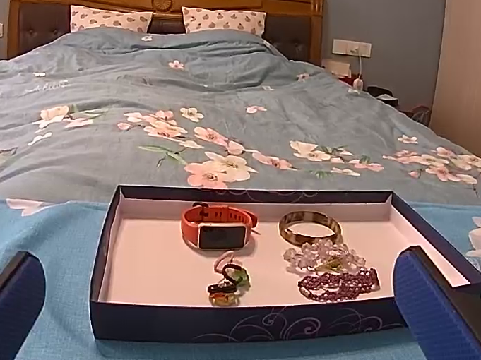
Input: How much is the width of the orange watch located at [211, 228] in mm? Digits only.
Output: 61
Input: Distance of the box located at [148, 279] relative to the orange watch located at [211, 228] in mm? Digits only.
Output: 73
